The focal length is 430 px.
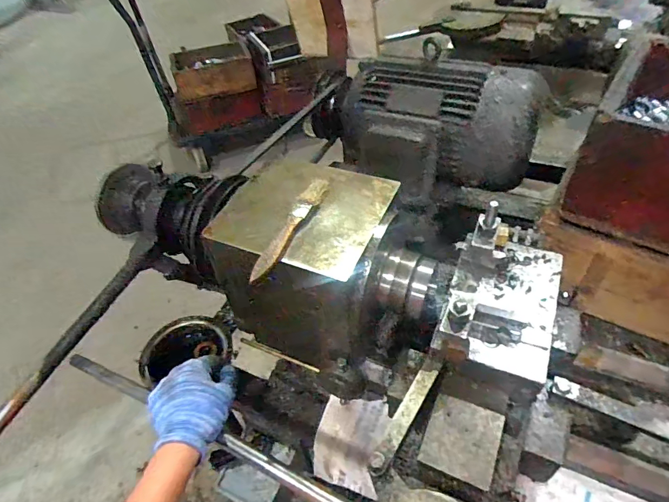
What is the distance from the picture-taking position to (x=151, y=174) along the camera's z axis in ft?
1.776

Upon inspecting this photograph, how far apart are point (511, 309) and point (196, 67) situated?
2.004m

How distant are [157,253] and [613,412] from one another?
1.789 ft

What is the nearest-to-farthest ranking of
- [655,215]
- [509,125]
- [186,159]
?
[655,215], [509,125], [186,159]

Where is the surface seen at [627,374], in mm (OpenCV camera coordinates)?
(337, 142, 501)

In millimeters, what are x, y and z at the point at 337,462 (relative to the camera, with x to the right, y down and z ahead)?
(4, 293, 590)

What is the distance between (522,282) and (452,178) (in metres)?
0.233

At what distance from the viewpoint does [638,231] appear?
0.553m

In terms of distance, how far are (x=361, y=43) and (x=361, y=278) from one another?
0.692 metres

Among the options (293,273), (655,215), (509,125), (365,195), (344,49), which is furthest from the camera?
(344,49)

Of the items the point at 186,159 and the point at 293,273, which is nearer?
the point at 293,273

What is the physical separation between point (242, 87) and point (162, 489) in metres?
2.058

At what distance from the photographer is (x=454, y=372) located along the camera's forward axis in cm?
45.7

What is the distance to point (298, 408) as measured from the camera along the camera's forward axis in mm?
644

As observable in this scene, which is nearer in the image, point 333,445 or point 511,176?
point 333,445

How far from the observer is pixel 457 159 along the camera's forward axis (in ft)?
2.148

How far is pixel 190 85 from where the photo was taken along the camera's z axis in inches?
79.96

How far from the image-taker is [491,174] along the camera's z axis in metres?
0.664

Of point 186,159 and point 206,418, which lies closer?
point 206,418

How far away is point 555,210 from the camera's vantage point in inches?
23.56

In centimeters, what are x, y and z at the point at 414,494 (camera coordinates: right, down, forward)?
(7.1, 21.6, 38.1)

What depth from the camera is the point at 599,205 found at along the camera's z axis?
559mm

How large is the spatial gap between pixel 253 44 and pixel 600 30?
1.531m
